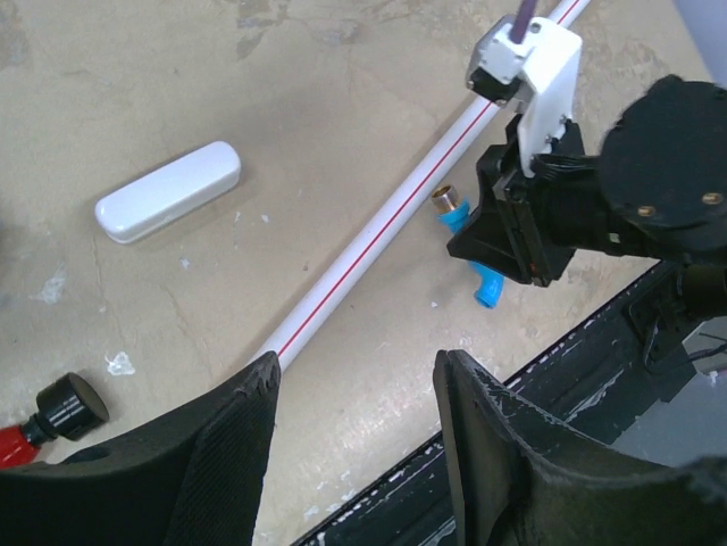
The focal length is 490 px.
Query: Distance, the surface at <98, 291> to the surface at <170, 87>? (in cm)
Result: 17
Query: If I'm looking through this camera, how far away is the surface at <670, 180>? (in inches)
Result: 7
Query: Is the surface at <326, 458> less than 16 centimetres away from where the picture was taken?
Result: no
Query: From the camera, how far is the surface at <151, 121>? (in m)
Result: 0.39
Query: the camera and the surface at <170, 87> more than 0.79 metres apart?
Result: no
